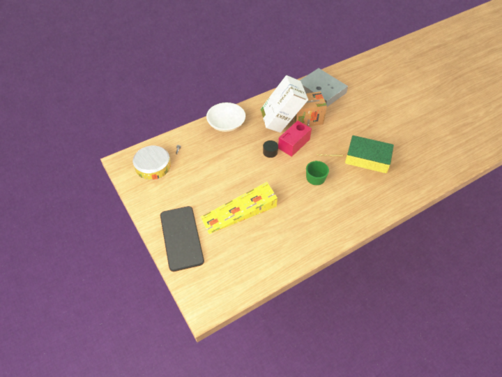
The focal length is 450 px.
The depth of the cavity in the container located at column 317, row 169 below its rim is 0.028m.
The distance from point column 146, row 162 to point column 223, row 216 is 0.228m.
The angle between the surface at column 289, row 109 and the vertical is 0°.
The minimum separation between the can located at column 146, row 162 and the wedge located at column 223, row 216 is 0.146m.
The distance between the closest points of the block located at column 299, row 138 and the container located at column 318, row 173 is 0.058m.
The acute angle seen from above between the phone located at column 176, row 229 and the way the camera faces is 15°.
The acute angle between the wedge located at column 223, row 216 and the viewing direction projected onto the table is 64°.
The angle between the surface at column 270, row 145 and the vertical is 90°.
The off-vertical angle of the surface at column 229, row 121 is 90°.
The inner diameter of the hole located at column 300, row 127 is 0.022m.
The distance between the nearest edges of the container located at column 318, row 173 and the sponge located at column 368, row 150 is 0.060m.
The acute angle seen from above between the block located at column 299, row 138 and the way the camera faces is 40°.
